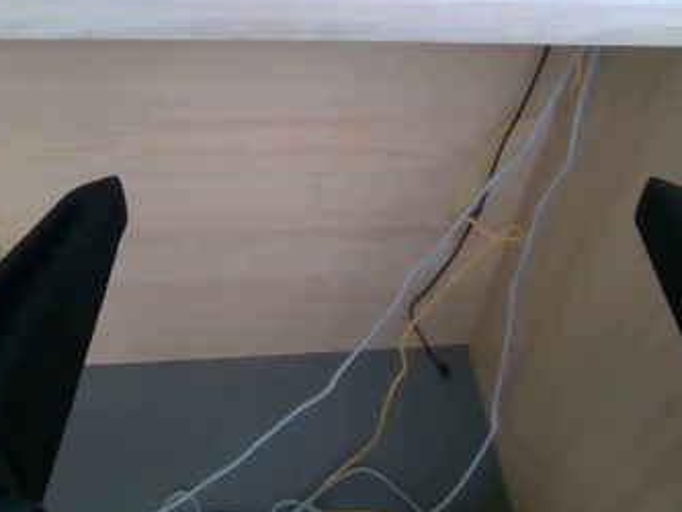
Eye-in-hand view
measured depth of pixel (447, 484)	102.6 cm.
closer to camera (pixel (240, 128) vs pixel (359, 224))	Pixel (240, 128).
depth of pixel (449, 66)	73.5 cm.
